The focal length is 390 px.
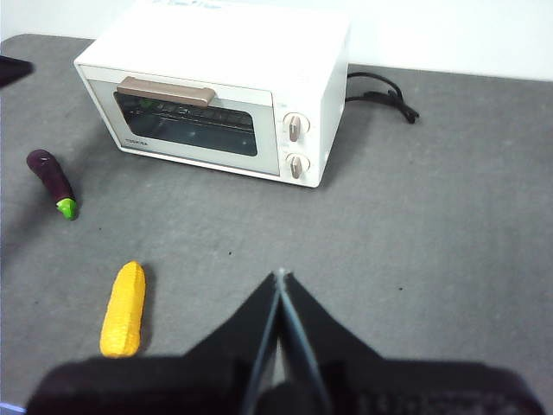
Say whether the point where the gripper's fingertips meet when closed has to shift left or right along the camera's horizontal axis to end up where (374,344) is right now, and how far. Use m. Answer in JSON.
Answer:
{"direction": "right", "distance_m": 0.115}

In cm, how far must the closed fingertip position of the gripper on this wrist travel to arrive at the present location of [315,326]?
4.3

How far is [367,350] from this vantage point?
8.2 centimetres

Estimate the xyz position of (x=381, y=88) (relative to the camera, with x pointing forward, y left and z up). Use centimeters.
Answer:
(81.5, -20.4, 24.6)

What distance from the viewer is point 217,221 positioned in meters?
0.618

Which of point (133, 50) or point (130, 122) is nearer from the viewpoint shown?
point (133, 50)

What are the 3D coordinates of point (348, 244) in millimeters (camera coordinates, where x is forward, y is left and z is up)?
(585, -98, -57)

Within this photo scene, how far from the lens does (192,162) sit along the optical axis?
0.662 metres

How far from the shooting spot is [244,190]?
65.6 centimetres

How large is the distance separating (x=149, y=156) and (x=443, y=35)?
0.618 m

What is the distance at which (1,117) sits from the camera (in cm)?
79.8

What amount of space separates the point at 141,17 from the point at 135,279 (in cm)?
40.4

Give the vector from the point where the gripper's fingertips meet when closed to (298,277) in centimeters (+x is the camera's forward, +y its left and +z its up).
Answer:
(42.1, -2.2, -7.5)

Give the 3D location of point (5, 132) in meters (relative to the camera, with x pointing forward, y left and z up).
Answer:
(0.768, 0.547, 0.145)

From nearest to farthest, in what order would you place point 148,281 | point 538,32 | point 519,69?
point 148,281 → point 538,32 → point 519,69

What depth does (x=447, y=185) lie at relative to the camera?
0.646m

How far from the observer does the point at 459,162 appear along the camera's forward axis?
2.219ft

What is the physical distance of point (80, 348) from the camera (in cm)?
50.3

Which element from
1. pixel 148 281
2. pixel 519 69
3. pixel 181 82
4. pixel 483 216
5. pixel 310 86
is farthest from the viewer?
pixel 519 69

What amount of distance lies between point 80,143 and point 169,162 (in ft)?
0.608

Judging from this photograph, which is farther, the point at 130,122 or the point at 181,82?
the point at 130,122

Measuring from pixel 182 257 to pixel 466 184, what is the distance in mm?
470

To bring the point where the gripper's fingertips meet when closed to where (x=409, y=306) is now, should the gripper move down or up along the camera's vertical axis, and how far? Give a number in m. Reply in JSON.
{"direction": "down", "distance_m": 0.108}

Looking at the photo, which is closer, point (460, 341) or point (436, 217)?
point (460, 341)

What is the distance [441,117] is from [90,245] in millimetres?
661

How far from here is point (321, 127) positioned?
537 millimetres

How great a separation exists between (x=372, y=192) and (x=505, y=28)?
43.2 cm
